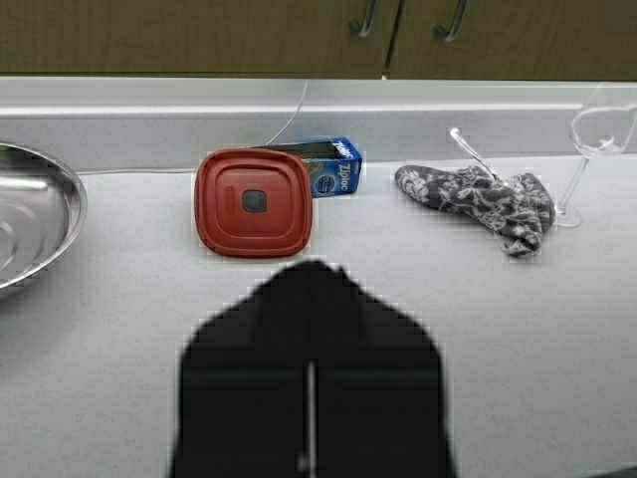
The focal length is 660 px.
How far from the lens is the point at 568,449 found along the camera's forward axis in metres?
0.623

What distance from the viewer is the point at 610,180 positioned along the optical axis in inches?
40.55

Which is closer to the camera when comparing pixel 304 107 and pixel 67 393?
pixel 67 393

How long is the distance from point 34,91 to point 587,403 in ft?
2.272

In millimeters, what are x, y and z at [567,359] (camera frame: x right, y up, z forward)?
(269, -110, 713)

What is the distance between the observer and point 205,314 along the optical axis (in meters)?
0.681

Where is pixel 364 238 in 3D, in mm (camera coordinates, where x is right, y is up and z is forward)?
(58, 24, 822)

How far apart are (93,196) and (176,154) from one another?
0.392 feet

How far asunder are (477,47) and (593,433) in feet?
1.258

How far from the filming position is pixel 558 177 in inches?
39.87

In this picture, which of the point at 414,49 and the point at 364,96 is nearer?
the point at 414,49

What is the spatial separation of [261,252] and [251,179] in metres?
0.095

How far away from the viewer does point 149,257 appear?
736mm

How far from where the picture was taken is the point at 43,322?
0.642 meters

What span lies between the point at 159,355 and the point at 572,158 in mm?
752

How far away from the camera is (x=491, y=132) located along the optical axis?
3.236 ft

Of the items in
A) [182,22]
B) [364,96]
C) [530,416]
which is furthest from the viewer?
[364,96]

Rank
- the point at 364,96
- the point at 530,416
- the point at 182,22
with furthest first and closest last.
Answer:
the point at 364,96
the point at 530,416
the point at 182,22

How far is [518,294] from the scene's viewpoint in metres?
0.785

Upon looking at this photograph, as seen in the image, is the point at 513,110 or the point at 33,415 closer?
the point at 33,415

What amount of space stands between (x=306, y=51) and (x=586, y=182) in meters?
0.665

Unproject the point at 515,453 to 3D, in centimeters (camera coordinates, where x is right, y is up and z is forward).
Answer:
(18.1, -18.0, 61.0)

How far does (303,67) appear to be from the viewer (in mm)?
511
